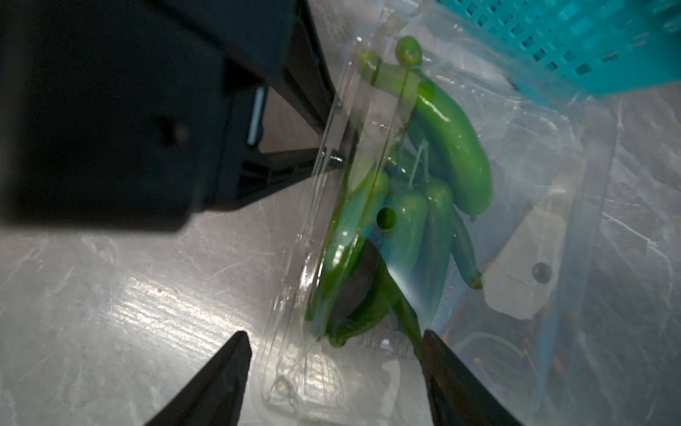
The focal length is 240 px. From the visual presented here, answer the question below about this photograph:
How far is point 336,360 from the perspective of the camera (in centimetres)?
15.7

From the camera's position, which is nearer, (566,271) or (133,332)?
(133,332)

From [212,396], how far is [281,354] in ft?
0.298

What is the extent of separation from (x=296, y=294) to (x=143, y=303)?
0.092 metres

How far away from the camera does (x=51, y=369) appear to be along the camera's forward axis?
0.136 meters

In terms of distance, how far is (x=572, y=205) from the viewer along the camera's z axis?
19.0 cm

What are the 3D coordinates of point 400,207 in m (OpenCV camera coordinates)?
(0.032, -0.001, 0.115)

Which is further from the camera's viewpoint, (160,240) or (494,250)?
(494,250)

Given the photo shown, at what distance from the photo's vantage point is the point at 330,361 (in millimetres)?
156

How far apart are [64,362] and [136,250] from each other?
6.8 cm

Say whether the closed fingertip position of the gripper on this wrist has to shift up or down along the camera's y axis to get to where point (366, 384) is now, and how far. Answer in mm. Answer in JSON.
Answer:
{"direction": "down", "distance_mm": 58}

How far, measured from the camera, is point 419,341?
136 millimetres

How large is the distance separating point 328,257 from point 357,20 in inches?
6.57

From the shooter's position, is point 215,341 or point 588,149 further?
point 588,149

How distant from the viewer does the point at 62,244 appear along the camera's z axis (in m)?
0.142

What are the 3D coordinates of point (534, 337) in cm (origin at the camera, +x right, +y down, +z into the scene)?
(14.9, 8.9, 17.6)

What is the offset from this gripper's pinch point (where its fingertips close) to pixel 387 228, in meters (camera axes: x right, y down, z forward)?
(0.026, -0.042, 0.021)

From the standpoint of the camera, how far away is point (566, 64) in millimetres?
151

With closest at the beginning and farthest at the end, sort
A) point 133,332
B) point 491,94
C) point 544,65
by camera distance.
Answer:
point 133,332
point 544,65
point 491,94

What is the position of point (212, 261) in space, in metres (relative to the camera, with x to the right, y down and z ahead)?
(-0.077, 0.031, 0.152)

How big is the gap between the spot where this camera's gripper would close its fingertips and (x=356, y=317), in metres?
0.053

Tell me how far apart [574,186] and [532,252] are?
6.5 centimetres

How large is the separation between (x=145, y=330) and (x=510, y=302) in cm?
24.6

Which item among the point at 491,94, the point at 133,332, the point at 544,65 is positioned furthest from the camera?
the point at 491,94

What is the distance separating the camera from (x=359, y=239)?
111mm

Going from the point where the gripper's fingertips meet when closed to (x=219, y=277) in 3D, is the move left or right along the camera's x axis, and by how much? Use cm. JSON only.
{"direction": "left", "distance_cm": 7.3}

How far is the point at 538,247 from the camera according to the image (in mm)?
183
